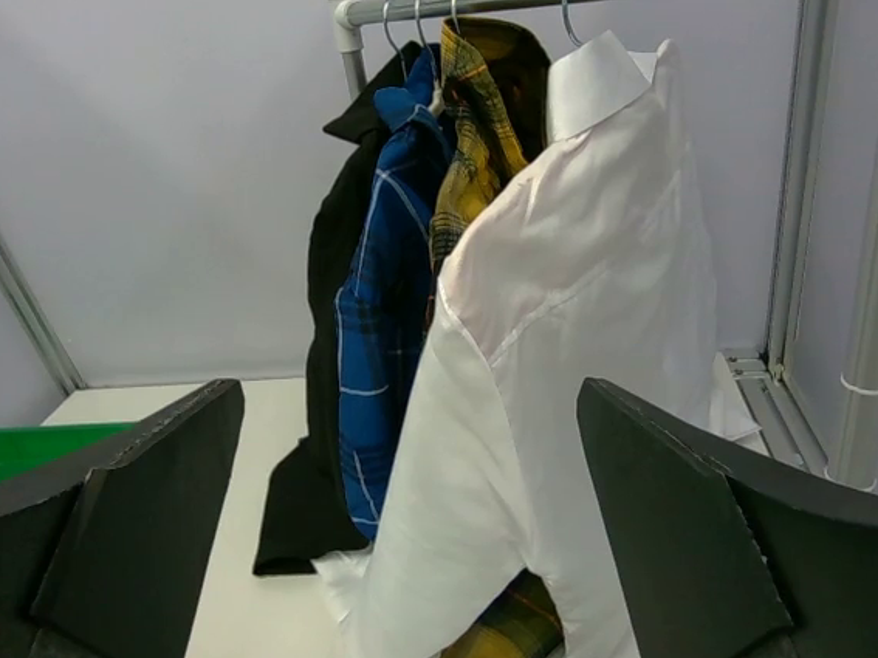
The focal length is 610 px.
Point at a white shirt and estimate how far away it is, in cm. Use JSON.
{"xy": [581, 279], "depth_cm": 36.4}
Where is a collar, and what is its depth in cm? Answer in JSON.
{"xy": [598, 81], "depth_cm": 35.6}
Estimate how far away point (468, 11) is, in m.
0.419
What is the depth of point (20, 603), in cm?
6.9
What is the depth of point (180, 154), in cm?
87.1
